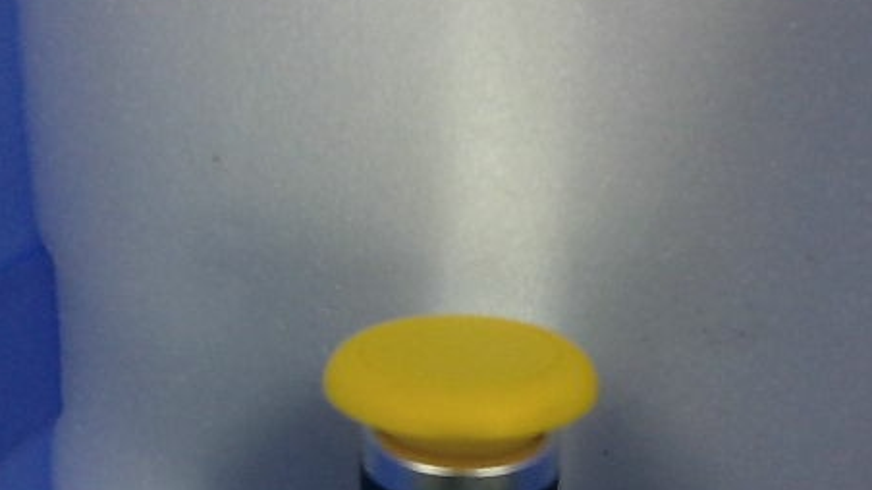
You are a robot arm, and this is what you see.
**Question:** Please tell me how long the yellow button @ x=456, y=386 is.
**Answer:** Roughly 4.3 centimetres

